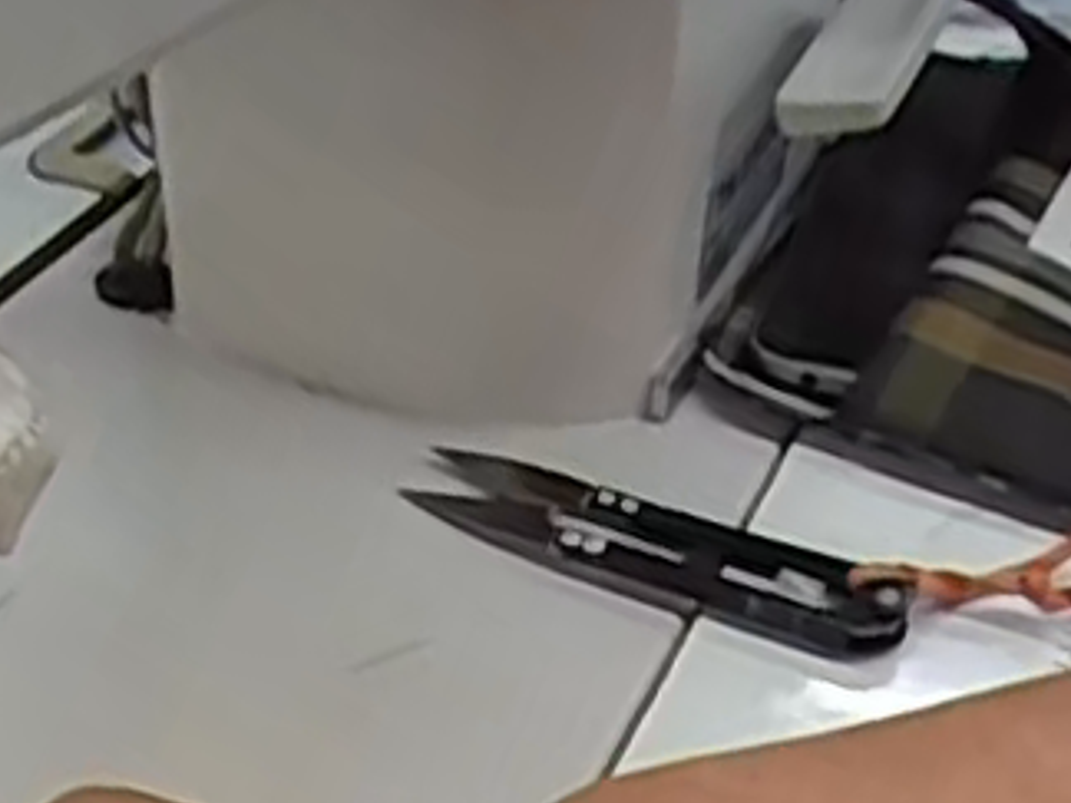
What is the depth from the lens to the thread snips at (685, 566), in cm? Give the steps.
Edges: (405, 489), (901, 639)
Real size across the view ≈ 10.1 cm
Size in the image = √((901 - 405)² + (639 - 489)²) = 518 px
Focal length ≈ 1860 px
Depth = focal length × real size / size in the image = 1860 × 10.1 / 518 = 36.3 cm
